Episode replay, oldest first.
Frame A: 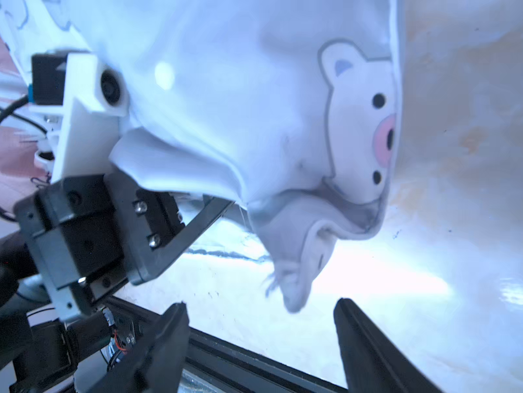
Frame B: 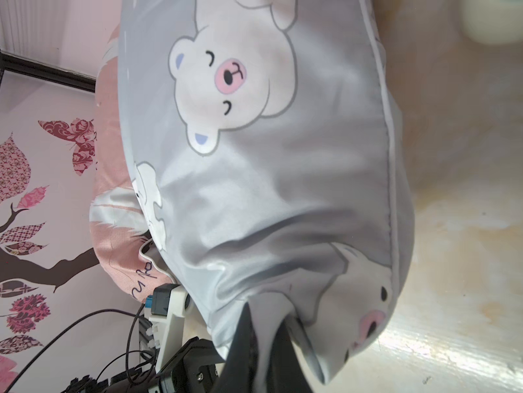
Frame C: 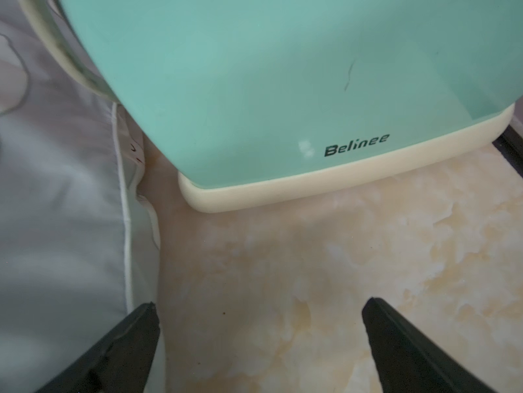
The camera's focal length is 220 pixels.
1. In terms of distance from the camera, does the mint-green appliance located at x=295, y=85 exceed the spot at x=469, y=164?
No.
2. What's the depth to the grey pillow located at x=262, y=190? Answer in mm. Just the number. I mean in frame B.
98
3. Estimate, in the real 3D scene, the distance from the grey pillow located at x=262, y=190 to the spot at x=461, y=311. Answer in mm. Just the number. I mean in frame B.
180
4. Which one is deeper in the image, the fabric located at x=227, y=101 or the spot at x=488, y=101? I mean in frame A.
spot at x=488, y=101
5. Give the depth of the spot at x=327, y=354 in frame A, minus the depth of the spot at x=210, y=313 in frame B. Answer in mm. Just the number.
96
